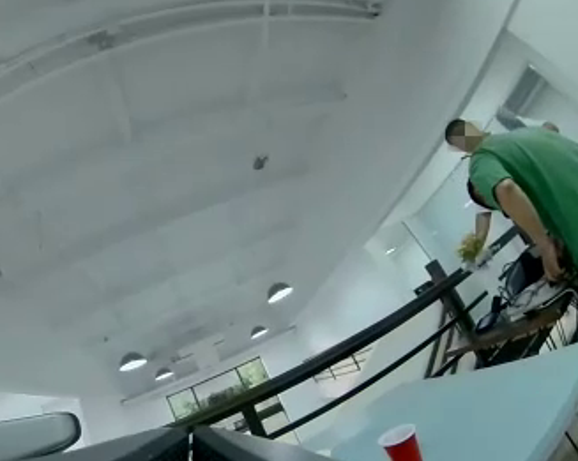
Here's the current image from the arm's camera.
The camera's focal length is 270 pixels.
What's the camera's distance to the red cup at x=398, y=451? 1.3 ft
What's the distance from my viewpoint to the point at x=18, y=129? 5.2 ft
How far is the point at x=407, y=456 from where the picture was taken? 1.3 ft
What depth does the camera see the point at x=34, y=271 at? 8.5 ft
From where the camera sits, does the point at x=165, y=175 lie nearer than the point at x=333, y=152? Yes
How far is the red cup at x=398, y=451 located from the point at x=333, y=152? 14.4 ft
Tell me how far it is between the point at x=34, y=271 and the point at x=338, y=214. 16.3 ft
